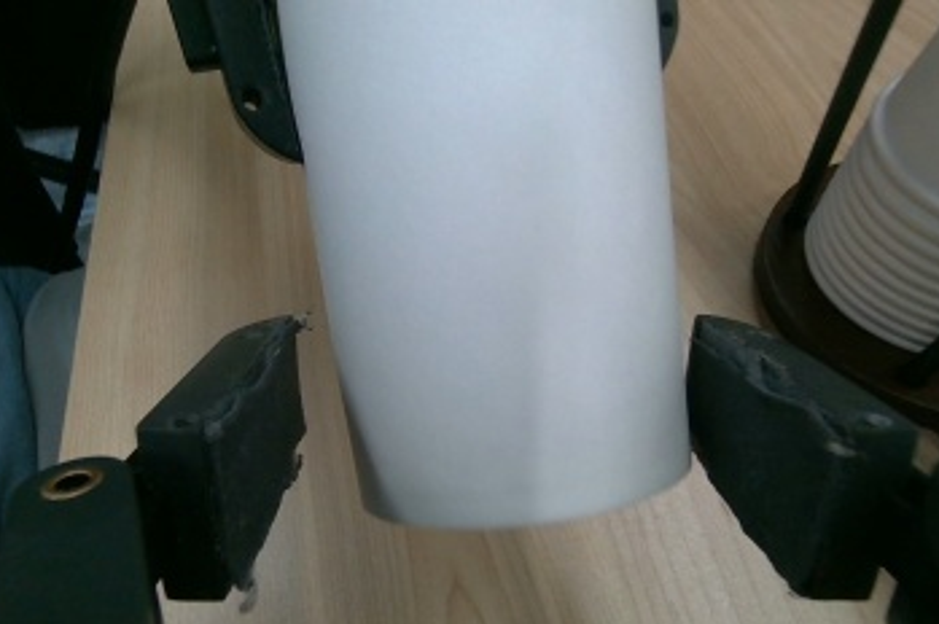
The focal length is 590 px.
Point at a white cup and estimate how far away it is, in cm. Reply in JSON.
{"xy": [477, 103], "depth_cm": 6.9}
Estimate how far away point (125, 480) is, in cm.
6.4
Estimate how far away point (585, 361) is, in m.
0.09
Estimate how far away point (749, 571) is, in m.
0.16
